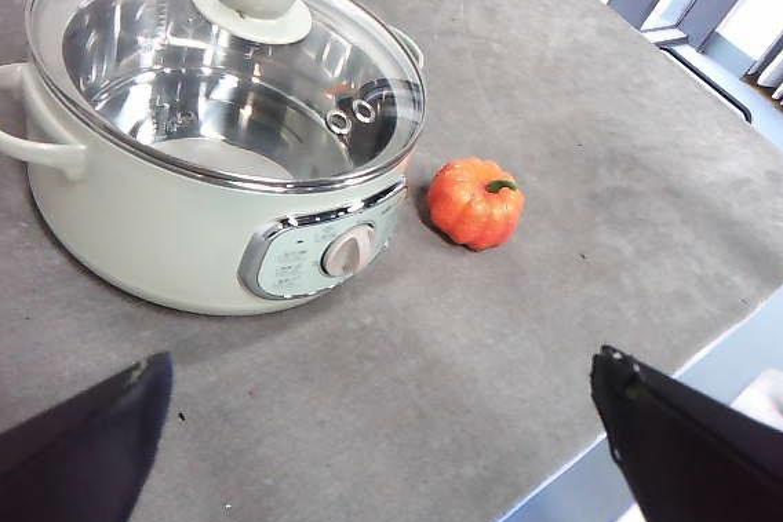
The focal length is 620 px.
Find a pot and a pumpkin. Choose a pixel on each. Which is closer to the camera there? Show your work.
Pot: pixel (182, 203), depth ≈ 32.4 cm
Pumpkin: pixel (474, 203), depth ≈ 51.5 cm
Compare the depths: 32.4 < 51.5
Closer to the camera: pot
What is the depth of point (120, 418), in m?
0.11
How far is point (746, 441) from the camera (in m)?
0.09
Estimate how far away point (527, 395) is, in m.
0.46
